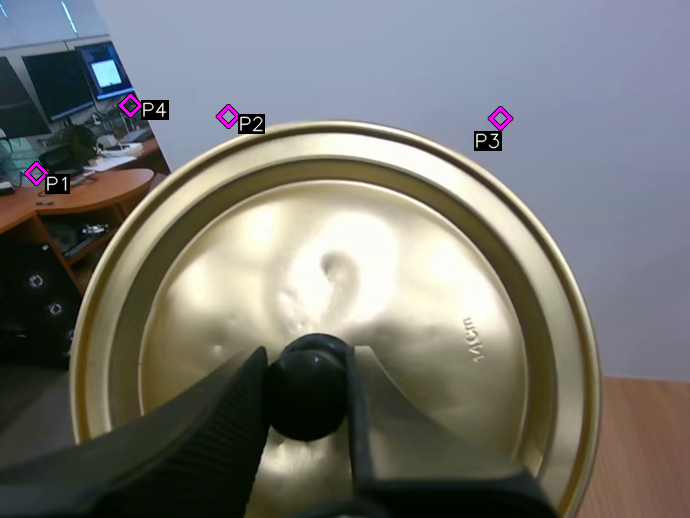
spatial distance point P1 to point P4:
1175 mm
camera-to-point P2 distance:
518 mm
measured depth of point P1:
2260 mm
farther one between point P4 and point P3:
point P4
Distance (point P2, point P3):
322 mm
